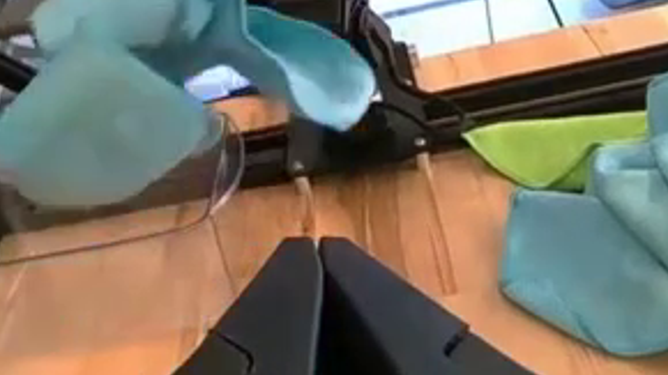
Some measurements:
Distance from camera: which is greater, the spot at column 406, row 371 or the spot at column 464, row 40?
The spot at column 464, row 40, by depth.
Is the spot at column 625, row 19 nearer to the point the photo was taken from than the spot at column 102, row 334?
No
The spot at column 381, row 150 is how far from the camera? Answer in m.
0.663 metres from the camera.
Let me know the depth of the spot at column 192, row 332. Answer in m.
That's 0.552 metres.
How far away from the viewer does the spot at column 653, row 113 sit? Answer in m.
0.526 metres or so.
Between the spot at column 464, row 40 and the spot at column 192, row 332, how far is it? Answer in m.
They're about 2.365 metres apart.
